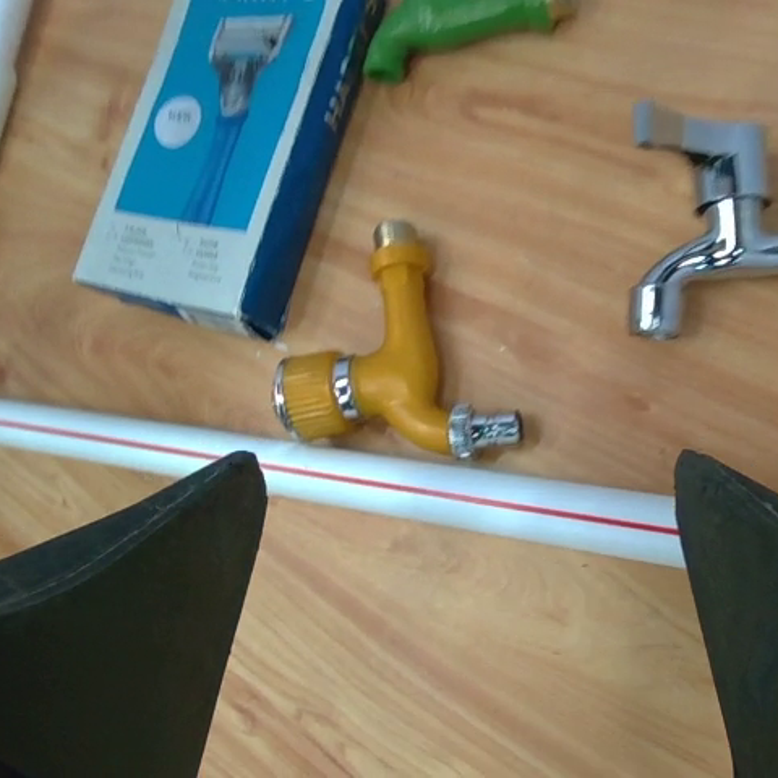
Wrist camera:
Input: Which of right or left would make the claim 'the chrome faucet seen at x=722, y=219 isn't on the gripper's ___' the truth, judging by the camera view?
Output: Left
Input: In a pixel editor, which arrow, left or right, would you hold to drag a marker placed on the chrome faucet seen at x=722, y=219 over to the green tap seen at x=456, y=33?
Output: Left
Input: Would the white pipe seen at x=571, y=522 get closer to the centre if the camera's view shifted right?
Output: Yes
